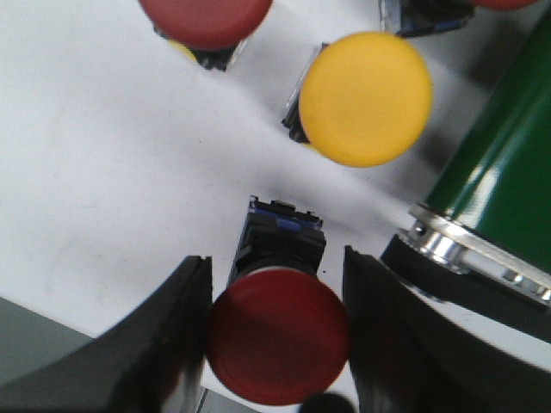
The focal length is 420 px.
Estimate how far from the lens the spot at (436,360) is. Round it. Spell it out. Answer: Seven centimetres
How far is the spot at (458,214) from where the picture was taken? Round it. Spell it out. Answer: Fourteen centimetres
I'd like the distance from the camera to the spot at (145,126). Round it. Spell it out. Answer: Nineteen centimetres
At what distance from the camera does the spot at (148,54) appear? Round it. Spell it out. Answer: Nineteen centimetres
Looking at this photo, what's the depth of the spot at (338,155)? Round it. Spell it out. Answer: Thirteen centimetres
